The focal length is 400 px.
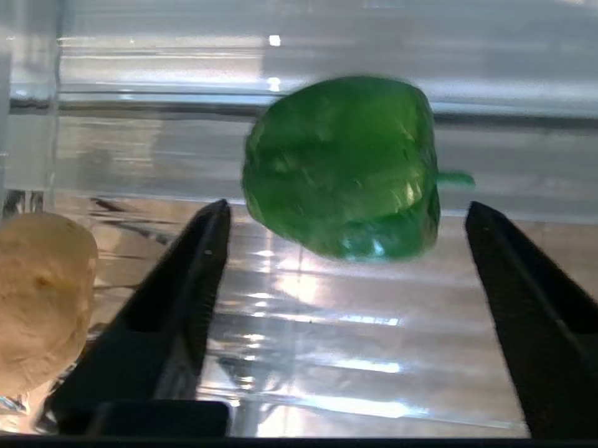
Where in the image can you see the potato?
[16,302]

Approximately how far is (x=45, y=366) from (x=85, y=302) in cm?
3.3

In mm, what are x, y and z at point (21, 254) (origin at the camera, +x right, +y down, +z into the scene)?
(-127, 14, 189)

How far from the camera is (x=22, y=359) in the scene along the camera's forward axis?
184 millimetres

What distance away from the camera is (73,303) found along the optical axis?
200 mm

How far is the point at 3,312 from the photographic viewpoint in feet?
0.59

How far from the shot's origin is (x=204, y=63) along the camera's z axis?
0.765 feet

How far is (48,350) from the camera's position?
18.9 centimetres

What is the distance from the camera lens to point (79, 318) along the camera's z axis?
0.671 feet

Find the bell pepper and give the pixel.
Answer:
[342,168]

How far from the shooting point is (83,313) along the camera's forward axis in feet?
0.68

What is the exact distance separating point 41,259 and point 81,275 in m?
0.02

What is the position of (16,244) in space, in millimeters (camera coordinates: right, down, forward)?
(-130, 10, 190)

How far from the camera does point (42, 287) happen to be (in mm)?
189
